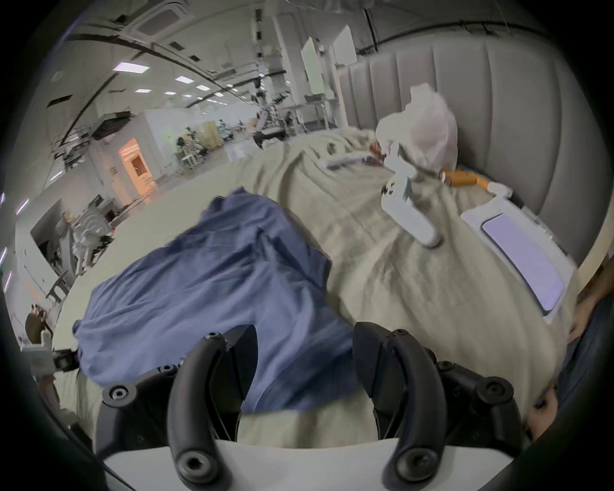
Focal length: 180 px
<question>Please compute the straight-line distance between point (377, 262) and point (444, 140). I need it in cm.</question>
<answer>30.0 cm</answer>
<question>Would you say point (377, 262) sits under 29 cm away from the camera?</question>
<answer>Yes</answer>
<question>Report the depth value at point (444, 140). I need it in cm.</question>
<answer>24.9 cm</answer>
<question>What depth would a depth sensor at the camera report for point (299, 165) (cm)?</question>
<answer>47.1 cm</answer>
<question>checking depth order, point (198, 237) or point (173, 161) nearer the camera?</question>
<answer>Point (198, 237)</answer>
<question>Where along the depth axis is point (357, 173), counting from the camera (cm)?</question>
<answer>36.3 cm</answer>
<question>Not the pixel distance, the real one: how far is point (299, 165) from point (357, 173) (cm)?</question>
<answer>18.2 cm</answer>
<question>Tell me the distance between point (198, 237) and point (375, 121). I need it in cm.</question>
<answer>73.5 cm</answer>
